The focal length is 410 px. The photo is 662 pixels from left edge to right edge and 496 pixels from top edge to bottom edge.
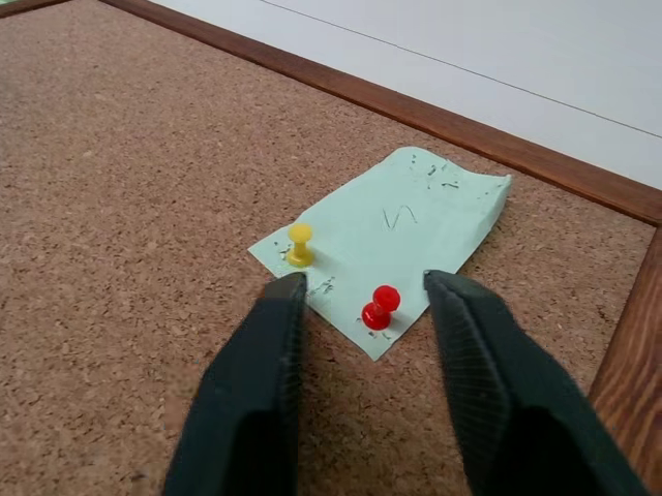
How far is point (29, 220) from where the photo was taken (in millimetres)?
129

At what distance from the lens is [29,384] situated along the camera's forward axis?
93mm

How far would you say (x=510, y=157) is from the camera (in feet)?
0.489

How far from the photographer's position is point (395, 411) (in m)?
0.089

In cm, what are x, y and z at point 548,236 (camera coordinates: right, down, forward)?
(6.9, -0.4, 12.5)

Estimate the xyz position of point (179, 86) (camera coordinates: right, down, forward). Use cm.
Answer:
(-6.8, -7.7, 19.0)

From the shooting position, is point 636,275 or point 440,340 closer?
point 440,340

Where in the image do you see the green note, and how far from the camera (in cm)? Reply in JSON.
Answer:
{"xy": [388, 239], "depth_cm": 12.3}

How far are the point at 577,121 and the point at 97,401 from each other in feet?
0.723

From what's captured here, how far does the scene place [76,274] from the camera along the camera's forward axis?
0.114 meters

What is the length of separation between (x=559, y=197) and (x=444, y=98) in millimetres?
94

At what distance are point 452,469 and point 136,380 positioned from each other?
7.2cm

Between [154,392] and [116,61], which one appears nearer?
[154,392]

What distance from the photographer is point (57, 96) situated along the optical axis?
18.4 centimetres

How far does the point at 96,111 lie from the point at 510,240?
173 mm

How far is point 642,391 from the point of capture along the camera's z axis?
0.091 metres

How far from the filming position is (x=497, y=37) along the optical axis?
0.260 metres
